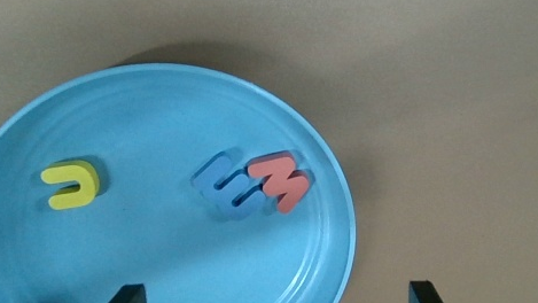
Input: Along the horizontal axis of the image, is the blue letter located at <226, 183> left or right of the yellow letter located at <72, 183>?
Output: Right
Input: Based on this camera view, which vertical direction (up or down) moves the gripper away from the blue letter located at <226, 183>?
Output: Down
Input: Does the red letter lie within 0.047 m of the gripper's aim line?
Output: Yes
